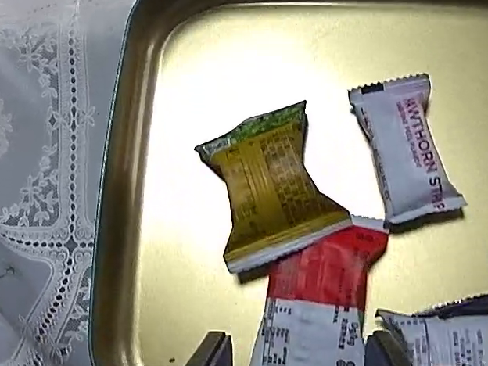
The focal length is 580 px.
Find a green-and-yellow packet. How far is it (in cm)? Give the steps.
Pixel: (270, 185)
Endpoints: (240, 124), (294, 252)
Apparent size = sqrt((294 - 240)^2 + (252 - 124)^2) = 139 px
Actual size ≈ 5.8 cm
Depth = focal length * actual size / apparent size = 580 * 5.8 / 139 = 24.2 cm
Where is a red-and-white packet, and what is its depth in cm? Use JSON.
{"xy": [317, 317], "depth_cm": 22.8}
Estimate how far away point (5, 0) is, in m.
0.30
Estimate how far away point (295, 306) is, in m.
0.23
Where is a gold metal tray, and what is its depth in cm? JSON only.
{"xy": [137, 75], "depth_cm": 26.0}
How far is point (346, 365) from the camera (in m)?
0.22
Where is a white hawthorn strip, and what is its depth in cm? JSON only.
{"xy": [408, 158], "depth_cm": 23.8}
